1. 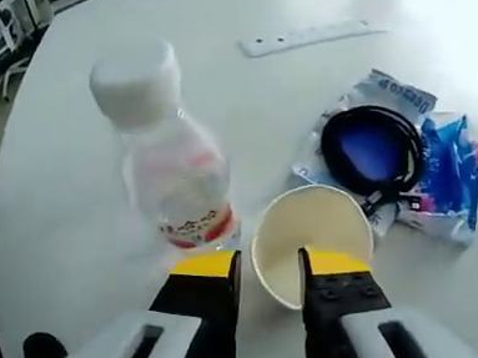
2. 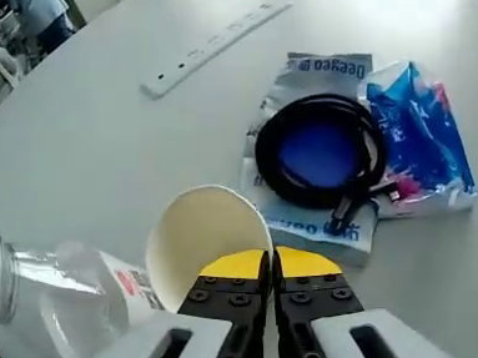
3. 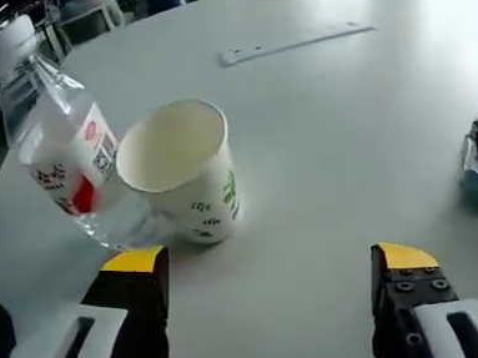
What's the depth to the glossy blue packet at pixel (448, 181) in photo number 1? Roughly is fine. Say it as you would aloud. twenty centimetres
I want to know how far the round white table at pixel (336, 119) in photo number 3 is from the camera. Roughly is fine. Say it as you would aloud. twenty-five centimetres
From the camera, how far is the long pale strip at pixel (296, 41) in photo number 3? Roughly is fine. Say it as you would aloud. thirty-eight centimetres
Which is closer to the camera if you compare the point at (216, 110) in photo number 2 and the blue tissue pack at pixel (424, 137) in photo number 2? the blue tissue pack at pixel (424, 137) in photo number 2
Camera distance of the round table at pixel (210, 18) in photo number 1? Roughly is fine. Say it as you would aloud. forty-three centimetres
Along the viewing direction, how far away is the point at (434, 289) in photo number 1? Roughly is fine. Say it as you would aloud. eighteen centimetres
